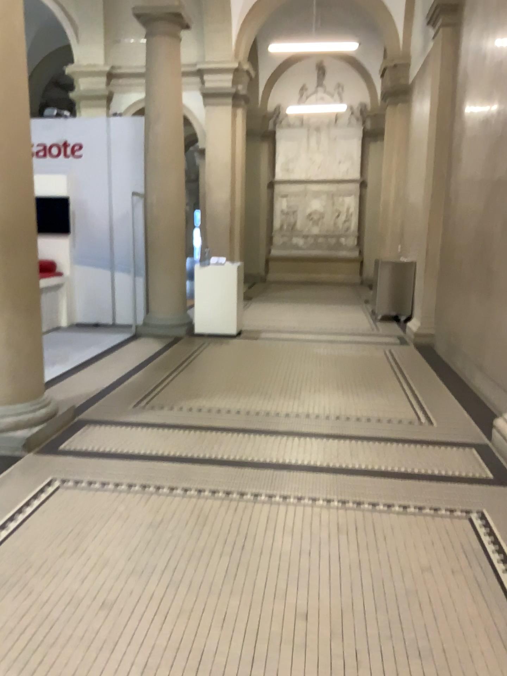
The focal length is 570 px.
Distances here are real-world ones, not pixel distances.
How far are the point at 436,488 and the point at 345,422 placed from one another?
116cm

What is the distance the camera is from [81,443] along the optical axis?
12.7 feet

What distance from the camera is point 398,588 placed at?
235 centimetres

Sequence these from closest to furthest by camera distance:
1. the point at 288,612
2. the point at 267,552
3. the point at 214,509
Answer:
the point at 288,612, the point at 267,552, the point at 214,509

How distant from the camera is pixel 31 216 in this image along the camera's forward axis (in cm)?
376

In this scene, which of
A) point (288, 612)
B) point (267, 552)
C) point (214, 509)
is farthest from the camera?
point (214, 509)

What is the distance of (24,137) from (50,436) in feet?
6.61

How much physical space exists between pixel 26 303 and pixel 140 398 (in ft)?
4.76

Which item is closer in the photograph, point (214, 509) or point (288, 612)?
point (288, 612)

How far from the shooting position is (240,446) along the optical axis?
3.91 metres

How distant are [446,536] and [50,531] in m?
1.92

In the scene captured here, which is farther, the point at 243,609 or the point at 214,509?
the point at 214,509

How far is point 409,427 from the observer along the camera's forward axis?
4246 mm

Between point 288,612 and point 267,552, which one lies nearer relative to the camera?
point 288,612

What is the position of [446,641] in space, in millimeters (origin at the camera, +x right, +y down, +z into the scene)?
(701, 1125, 2051)

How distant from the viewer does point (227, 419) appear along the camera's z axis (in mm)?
4430

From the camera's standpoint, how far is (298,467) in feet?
11.7

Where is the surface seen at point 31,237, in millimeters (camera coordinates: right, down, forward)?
(-1469, -618, 3773)

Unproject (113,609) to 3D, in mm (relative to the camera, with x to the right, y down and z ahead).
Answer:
(-535, 1077, 2186)

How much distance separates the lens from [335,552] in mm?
2623

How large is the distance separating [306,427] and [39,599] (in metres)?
2.42

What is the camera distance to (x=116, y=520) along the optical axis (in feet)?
9.39

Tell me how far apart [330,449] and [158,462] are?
1.16 metres
